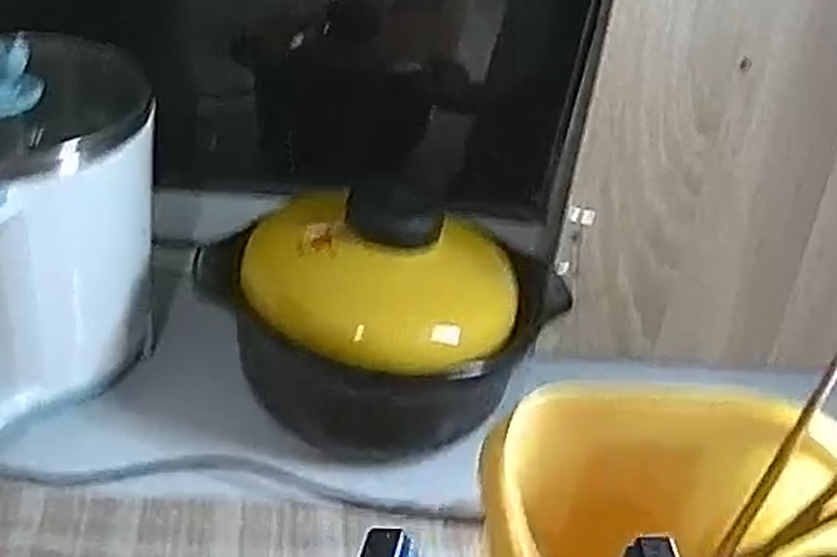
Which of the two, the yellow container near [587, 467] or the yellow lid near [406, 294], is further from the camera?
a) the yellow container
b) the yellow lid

b

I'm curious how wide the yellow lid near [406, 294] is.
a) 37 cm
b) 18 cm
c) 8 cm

c

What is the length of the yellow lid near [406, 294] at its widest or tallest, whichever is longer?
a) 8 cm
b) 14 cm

b

